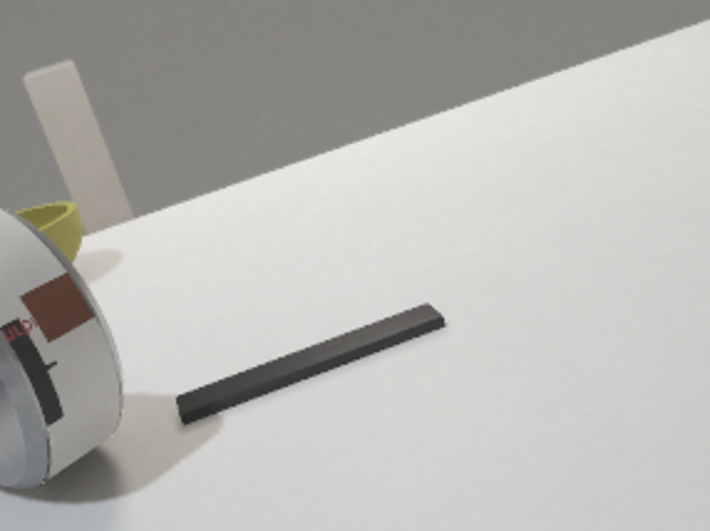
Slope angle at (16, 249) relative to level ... 45 degrees
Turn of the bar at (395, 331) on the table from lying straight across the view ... 16 degrees
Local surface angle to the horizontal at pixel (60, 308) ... 74 degrees
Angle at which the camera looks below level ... 18 degrees
